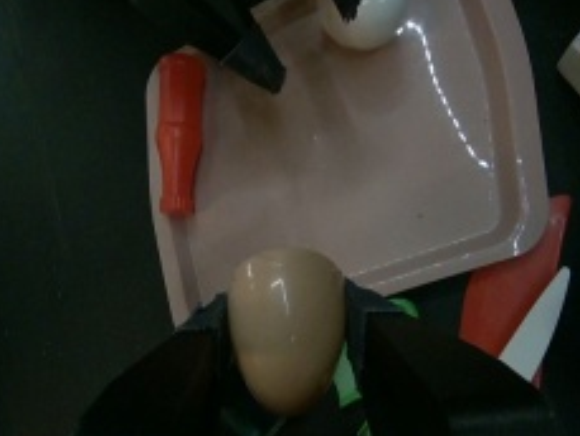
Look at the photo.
the red bottle physical width (cm):
3
